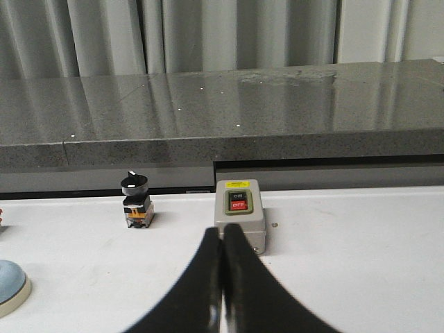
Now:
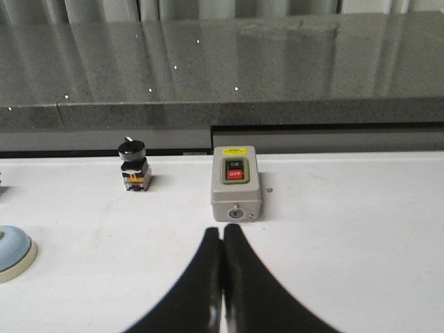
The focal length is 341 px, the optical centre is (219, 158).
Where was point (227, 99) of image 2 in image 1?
[229, 134]
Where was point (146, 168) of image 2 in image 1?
[148, 204]
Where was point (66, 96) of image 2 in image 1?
[73, 135]
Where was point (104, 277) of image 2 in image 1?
[100, 314]
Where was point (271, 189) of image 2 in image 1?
[276, 224]
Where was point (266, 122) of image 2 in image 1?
[269, 157]
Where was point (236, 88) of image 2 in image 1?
[238, 125]
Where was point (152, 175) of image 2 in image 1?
[154, 213]
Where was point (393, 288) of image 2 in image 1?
[410, 321]
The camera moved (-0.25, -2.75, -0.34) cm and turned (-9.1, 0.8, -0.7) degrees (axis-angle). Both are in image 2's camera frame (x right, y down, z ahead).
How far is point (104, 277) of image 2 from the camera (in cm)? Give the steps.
In image 1: (100, 314)
Lens distortion: small
Without the rotation = (100, 314) rotated by (9.1, -0.8, 0.7) degrees = (100, 252)
Disparity in y = 252 − 277 = -25 px
Pixels from centre = 252 − 158 = 94 px
Depth = (focal length × move down − pixels from centre × move ahead) / disparity = (341 × (-2.75) − 94 × (-0.34)) / (-25) = (-937.75 − (-31.96)) / (-25) = -905.79 / (-25) = 36.2 cm
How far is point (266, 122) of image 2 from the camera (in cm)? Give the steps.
In image 1: (269, 157)
Lens distortion: small
Without the rotation = (269, 157) rotated by (9.1, -0.8, 0.7) degrees = (265, 103)
Disparity in y = 103 − 122 = -19 px
Pixels from centre = 103 − 158 = -55 px
Depth = (focal length × move down − pixels from centre × move ahead) / disparity = (341 × (-2.75) − (-55) × (-0.34)) / (-19) = (-937.75 − 18.7) / (-19) = -956.45 / (-19) = 50.3 cm
